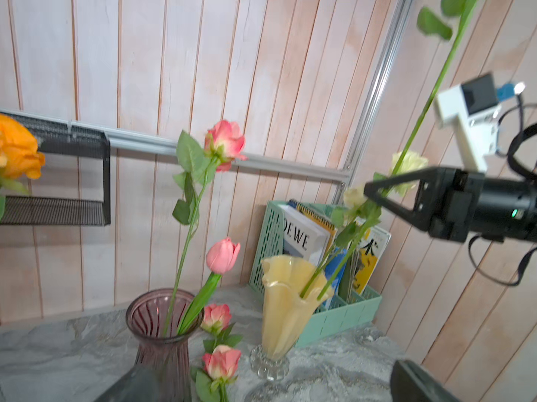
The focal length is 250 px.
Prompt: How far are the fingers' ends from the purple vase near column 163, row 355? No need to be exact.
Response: 28 cm

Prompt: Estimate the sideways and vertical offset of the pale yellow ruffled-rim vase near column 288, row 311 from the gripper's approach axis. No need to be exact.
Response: 3 cm to the right, then 24 cm down

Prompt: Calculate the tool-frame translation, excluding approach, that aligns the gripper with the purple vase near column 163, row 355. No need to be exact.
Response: 14 cm to the left, then 19 cm down

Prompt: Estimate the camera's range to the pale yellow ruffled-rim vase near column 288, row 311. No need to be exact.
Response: 45 cm

